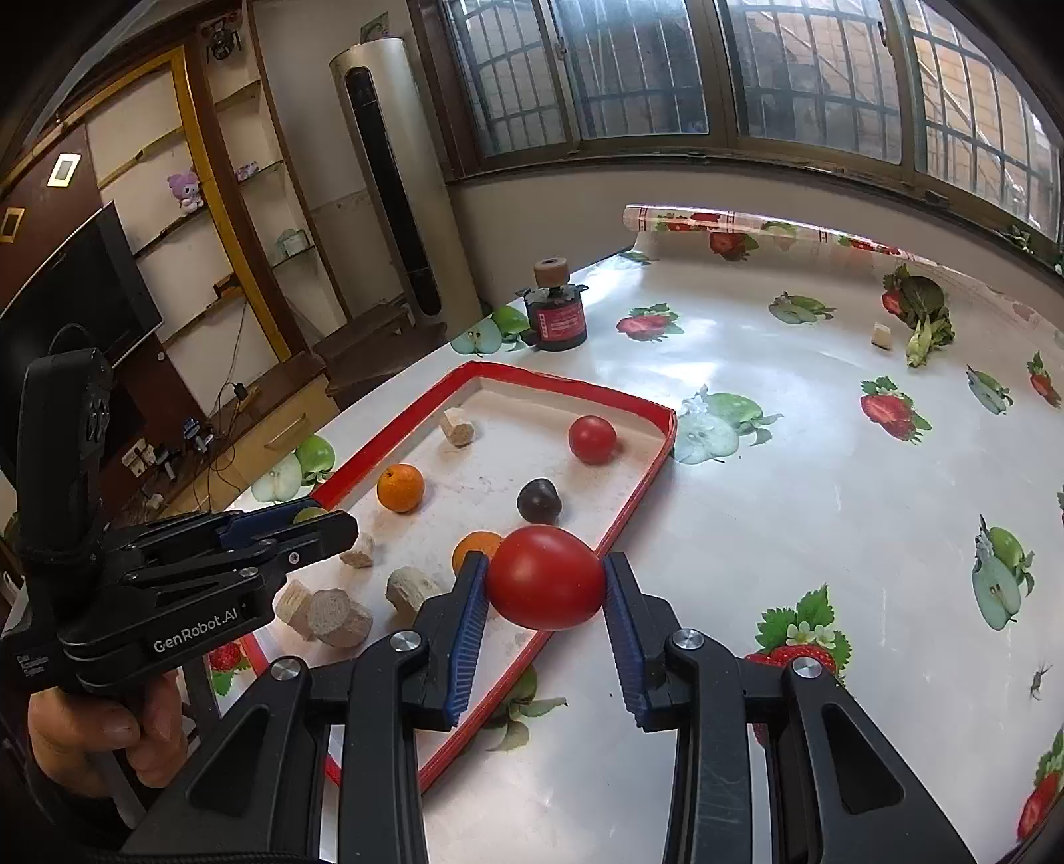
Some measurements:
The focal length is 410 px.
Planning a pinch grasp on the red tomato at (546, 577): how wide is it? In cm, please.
Approx. 3.4 cm.
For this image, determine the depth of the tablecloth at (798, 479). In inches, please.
Approx. 9.3 in.
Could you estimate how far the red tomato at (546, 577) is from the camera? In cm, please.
Approx. 10.5 cm.
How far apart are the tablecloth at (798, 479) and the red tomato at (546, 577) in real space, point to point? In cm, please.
Approx. 21.5 cm.
